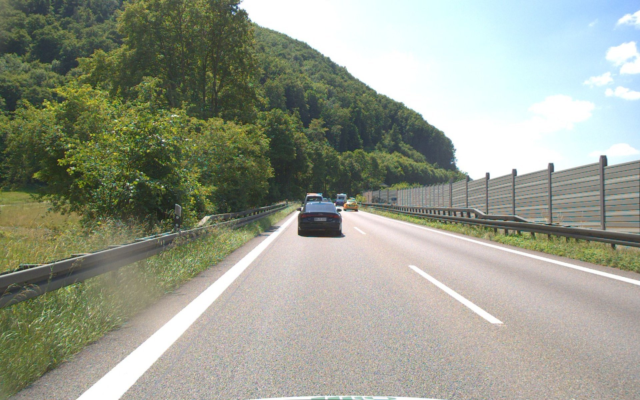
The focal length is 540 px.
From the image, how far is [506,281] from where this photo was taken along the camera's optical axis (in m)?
10.4

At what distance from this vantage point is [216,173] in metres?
24.0

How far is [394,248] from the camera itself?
17.4 m

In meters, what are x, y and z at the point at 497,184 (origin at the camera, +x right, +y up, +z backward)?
(9.06, 0.60, -28.26)

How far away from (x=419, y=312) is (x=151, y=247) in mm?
4968

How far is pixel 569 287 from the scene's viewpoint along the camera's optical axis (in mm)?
9637

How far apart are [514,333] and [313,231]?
16.6 meters

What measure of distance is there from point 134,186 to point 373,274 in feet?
21.7

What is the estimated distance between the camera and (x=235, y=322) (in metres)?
6.79

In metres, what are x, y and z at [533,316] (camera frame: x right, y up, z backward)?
(2.81, -1.54, -7.26)

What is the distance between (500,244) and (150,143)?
1225cm

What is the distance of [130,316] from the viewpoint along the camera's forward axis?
22.3ft

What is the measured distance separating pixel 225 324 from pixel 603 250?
36.3ft

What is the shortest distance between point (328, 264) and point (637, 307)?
21.3 ft

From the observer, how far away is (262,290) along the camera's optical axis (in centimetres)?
906

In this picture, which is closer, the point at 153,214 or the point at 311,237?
the point at 153,214

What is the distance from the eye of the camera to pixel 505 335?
6.18 m

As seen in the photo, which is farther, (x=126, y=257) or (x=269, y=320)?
(x=126, y=257)

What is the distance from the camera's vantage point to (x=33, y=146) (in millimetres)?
17192

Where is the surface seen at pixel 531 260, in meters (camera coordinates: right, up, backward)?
(5.41, -1.59, -14.12)

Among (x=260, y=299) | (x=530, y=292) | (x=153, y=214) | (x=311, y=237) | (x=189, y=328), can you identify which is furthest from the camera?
(x=311, y=237)

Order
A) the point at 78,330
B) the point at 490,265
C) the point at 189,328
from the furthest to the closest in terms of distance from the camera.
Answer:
the point at 490,265, the point at 189,328, the point at 78,330

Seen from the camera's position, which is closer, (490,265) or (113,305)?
(113,305)
